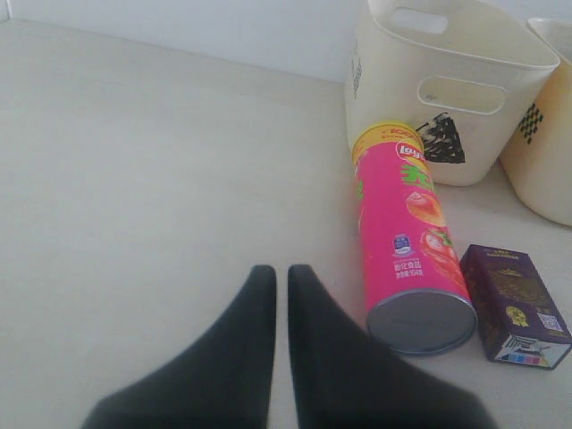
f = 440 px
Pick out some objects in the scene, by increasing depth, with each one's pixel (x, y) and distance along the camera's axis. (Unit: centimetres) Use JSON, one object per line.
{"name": "pink chip can", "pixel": [418, 302], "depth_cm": 27.3}
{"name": "dark purple box", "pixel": [520, 323], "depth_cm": 28.8}
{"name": "white plastic basket", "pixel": [464, 73], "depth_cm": 38.4}
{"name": "white plastic basket", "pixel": [537, 159], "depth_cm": 46.4}

